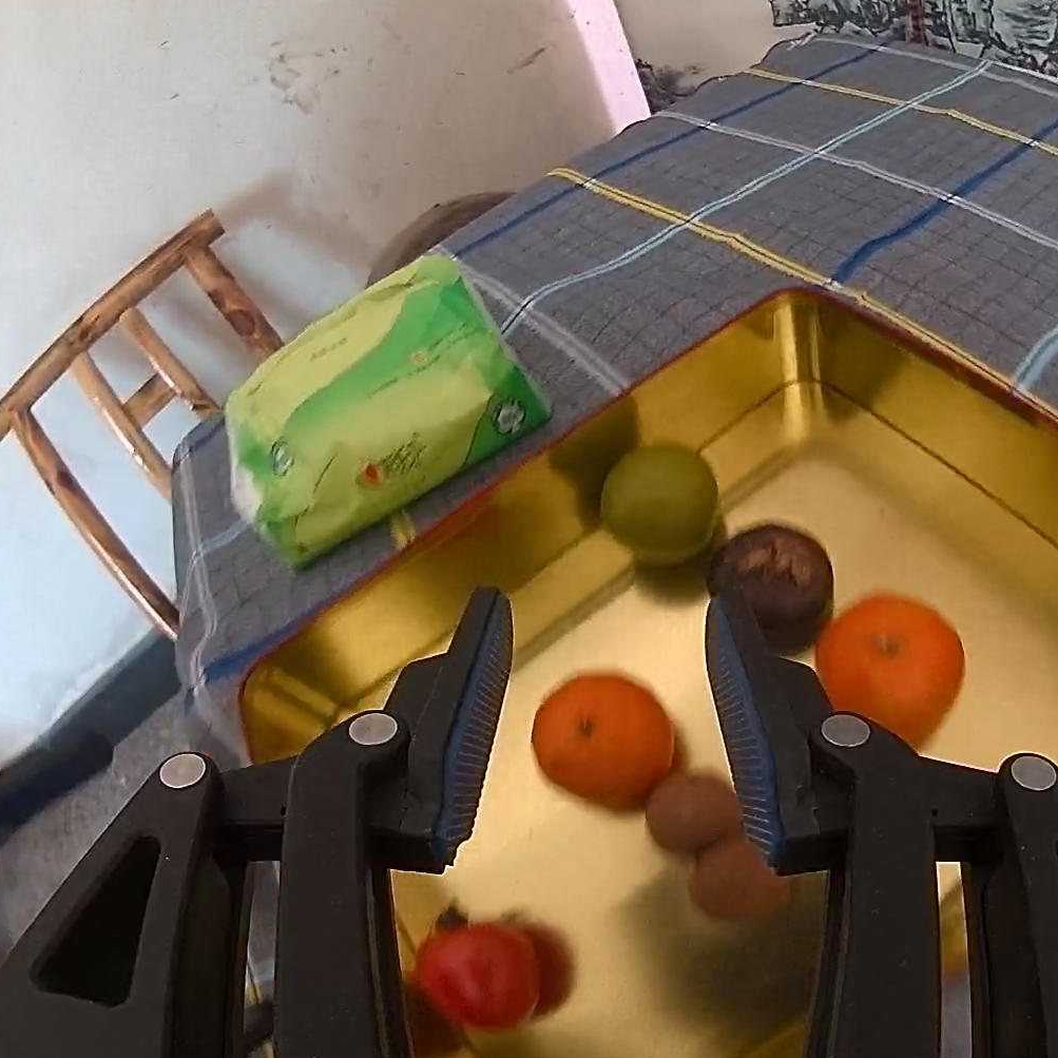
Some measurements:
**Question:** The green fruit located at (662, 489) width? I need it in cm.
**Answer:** 3.7

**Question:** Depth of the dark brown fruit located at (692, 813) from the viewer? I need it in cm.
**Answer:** 14.2

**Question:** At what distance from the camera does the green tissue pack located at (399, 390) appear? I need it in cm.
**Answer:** 24.5

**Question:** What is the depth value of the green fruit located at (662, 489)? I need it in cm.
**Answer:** 19.8

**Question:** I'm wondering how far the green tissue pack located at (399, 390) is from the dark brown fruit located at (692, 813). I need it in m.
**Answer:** 0.183

